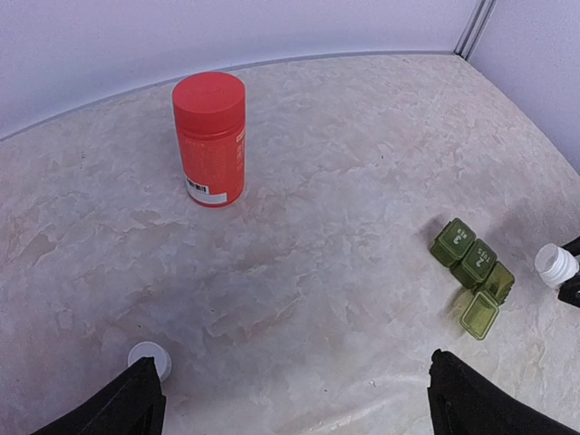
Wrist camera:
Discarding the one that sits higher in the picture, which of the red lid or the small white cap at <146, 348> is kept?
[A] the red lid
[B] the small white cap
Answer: B
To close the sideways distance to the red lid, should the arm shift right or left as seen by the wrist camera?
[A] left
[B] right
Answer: A
